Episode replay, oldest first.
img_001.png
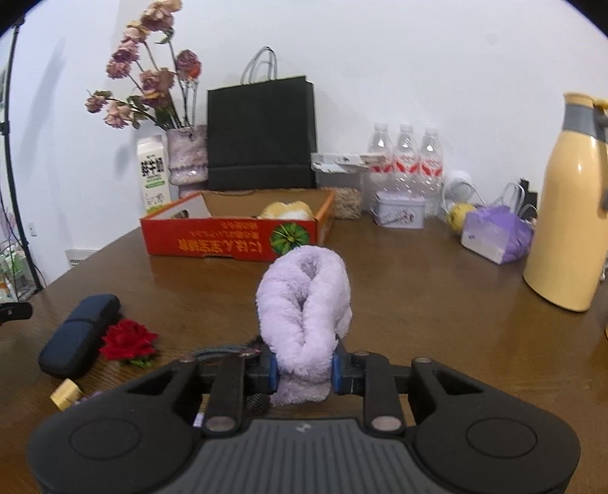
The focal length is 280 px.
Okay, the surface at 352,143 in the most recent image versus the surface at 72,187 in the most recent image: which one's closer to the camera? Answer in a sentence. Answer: Between the surface at 352,143 in the most recent image and the surface at 72,187 in the most recent image, the one more in the foreground is the surface at 352,143 in the most recent image.
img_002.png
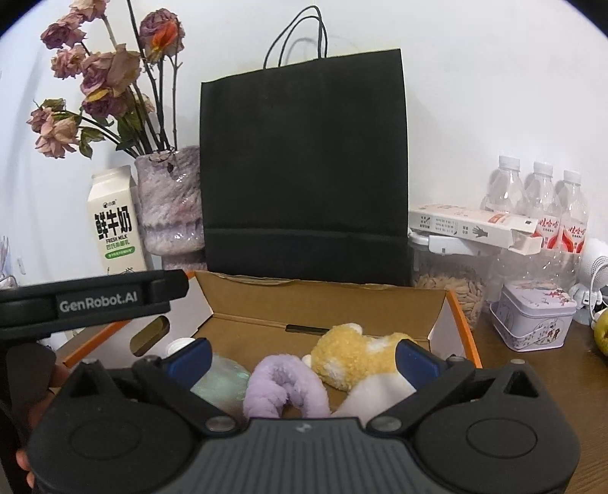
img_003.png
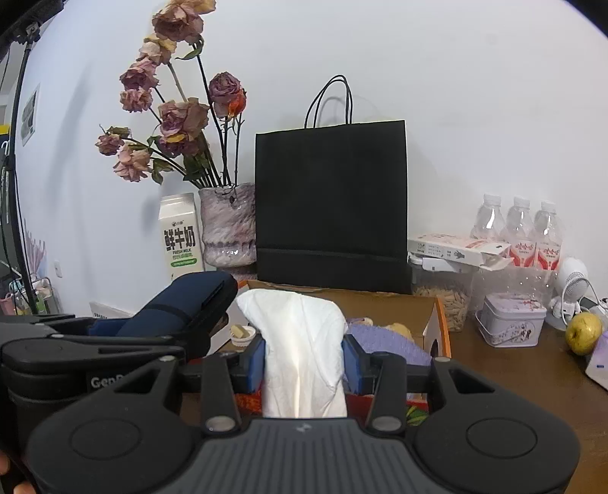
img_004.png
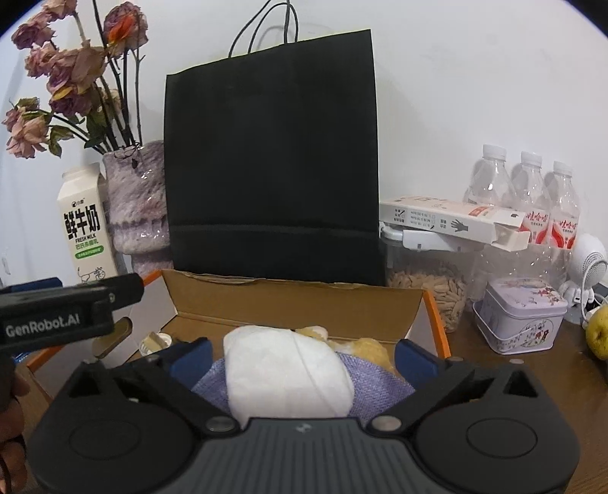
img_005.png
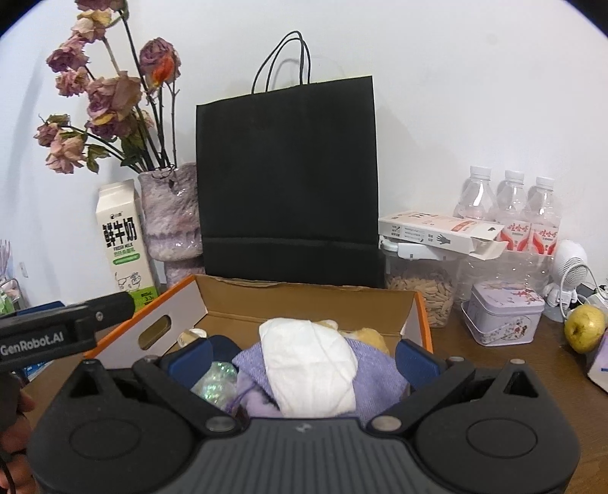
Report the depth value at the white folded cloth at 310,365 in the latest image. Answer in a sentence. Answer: The scene depth at the white folded cloth at 310,365 in the latest image is 22.6 cm.
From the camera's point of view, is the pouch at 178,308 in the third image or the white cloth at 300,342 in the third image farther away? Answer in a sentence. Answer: Between the white cloth at 300,342 in the third image and the pouch at 178,308 in the third image, the object deeper in the scene is the pouch.
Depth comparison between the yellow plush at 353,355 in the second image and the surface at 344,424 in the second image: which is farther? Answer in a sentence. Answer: From the camera's viewpoint, the farther of the yellow plush at 353,355 in the second image and the surface at 344,424 in the second image is the yellow plush at 353,355 in the second image.
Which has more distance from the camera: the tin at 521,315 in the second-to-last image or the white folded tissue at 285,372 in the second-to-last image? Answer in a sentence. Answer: Comparing the tin at 521,315 in the second-to-last image and the white folded tissue at 285,372 in the second-to-last image, the more distant object is the tin.
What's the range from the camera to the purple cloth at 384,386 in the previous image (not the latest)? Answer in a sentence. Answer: The purple cloth at 384,386 in the previous image (not the latest) sits 17.6 cm from the camera.
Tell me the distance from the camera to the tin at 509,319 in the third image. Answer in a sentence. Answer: The tin at 509,319 in the third image lies at roughly 34.0 cm from the camera.
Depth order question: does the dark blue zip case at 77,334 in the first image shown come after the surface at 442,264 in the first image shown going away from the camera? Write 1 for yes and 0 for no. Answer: 0
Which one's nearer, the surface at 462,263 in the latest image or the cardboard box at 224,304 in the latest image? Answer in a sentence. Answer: When the surface at 462,263 in the latest image and the cardboard box at 224,304 in the latest image are compared by distance to the camera, the closer is the surface at 462,263 in the latest image.
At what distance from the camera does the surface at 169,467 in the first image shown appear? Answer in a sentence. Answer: The photo places the surface at 169,467 in the first image shown at a depth of 3.9 cm.
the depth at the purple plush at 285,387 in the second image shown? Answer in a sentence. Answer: Along the camera's viewing axis, the purple plush at 285,387 in the second image shown is 19.5 cm out.
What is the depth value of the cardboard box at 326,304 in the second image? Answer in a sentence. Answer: The cardboard box at 326,304 in the second image sits 32.8 cm from the camera.
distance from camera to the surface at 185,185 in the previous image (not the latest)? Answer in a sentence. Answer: From the look of it, the surface at 185,185 in the previous image (not the latest) is 30.2 cm from the camera.
